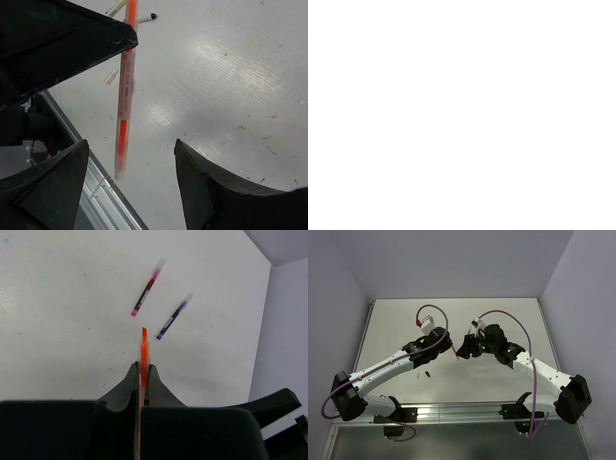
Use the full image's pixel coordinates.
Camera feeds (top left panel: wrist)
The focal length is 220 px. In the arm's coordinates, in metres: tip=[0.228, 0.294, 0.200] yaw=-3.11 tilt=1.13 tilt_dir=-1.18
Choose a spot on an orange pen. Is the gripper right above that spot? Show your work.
Orange pen: pixel (126, 81)
Going straight down, the gripper lands at: (217, 146)
Error right in the image ≈ -0.002 m
Error up in the image ≈ 0.045 m
Image right, in the arm's axes = (cos(yaw), sin(yaw)) = (cos(-3.11), sin(-3.11)) = (-1.000, -0.032)
Image up, in the arm's axes = (-sin(yaw), cos(yaw)) = (0.032, -1.000)
Move = error right × image right + error up × image up = -0.002 × (-1.000, -0.032) + 0.045 × (0.032, -1.000) = (0.003, -0.045) m
Goal = tip + move = (0.228, 0.294) + (0.003, -0.045) = (0.231, 0.249) m
Distance to move = √(0.003² + (-0.045)²) = 0.045 m
Lined up (within 0.02 m)? 0.045 ≥ 0.02, so no
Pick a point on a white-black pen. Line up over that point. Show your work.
White-black pen: pixel (145, 17)
Going straight down, the gripper lands at: (217, 146)
Error right in the image ≈ -0.111 m
Error up in the image ≈ 0.227 m
Image right, in the arm's axes = (cos(yaw), sin(yaw)) = (cos(-3.11), sin(-3.11)) = (-1.000, -0.032)
Image up, in the arm's axes = (-sin(yaw), cos(yaw)) = (0.032, -1.000)
Move = error right × image right + error up × image up = -0.111 × (-1.000, -0.032) + 0.227 × (0.032, -1.000) = (0.118, -0.223) m
Goal = tip + move = (0.228, 0.294) + (0.118, -0.223) = (0.346, 0.071) m
Distance to move = √(0.118² + (-0.223)²) = 0.252 m
Already lined up (within 0.02 m)? 0.252 ≥ 0.02, so no
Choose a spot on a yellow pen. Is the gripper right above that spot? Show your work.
Yellow pen: pixel (117, 8)
Going straight down, the gripper lands at: (217, 146)
Error right in the image ≈ -0.175 m
Error up in the image ≈ 0.270 m
Image right, in the arm's axes = (cos(yaw), sin(yaw)) = (cos(-3.11), sin(-3.11)) = (-1.000, -0.032)
Image up, in the arm's axes = (-sin(yaw), cos(yaw)) = (0.032, -1.000)
Move = error right × image right + error up × image up = -0.175 × (-1.000, -0.032) + 0.270 × (0.032, -1.000) = (0.184, -0.264) m
Goal = tip + move = (0.228, 0.294) + (0.184, -0.264) = (0.412, 0.030) m
Distance to move = √(0.184² + (-0.264)²) = 0.322 m
Lined up (within 0.02 m)? 0.322 ≥ 0.02, so no
